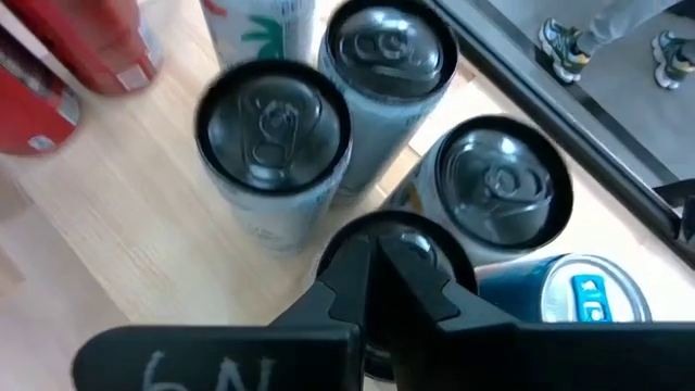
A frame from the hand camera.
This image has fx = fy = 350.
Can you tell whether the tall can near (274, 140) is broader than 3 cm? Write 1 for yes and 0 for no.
1
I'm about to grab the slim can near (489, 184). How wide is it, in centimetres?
5.5
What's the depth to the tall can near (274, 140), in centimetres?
12.2
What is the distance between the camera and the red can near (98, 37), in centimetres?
21.6
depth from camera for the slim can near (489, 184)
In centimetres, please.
13.0
